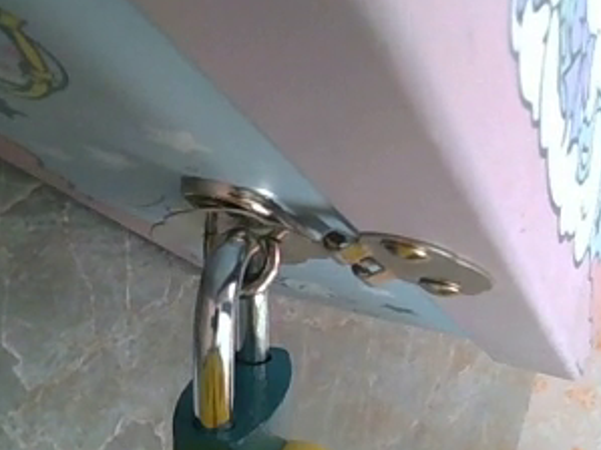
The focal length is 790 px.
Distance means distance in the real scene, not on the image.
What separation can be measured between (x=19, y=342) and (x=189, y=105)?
8.3 cm

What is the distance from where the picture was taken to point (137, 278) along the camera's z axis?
0.505ft

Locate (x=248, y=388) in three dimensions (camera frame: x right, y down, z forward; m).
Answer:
(-0.006, 0.018, 0.086)

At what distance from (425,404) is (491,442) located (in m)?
0.18

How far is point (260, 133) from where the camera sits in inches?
2.46

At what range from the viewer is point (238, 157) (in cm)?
7.0

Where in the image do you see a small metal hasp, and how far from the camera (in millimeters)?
[340, 240], 85 millimeters

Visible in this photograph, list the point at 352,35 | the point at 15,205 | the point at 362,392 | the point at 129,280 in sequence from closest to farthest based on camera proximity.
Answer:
the point at 352,35 → the point at 15,205 → the point at 129,280 → the point at 362,392

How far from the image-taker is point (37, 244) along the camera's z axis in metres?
0.13

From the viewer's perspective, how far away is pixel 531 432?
2.298 feet

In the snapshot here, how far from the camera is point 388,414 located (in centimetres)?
31.8

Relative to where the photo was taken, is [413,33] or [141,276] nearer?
[413,33]

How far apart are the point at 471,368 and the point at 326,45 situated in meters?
0.40

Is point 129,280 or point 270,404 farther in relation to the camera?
point 129,280

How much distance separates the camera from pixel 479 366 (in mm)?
451

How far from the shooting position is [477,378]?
45.1 centimetres

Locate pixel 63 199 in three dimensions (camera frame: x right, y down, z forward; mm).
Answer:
(-40, -4, 131)

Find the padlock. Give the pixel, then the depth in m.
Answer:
(228, 424), 0.079 m
